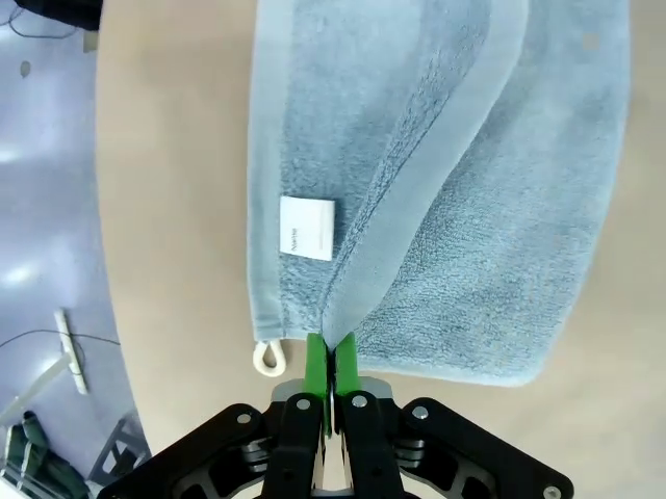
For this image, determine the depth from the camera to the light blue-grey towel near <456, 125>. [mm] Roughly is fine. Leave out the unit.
165
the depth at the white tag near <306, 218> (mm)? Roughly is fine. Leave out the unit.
197
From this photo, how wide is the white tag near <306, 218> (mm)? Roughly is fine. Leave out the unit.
29
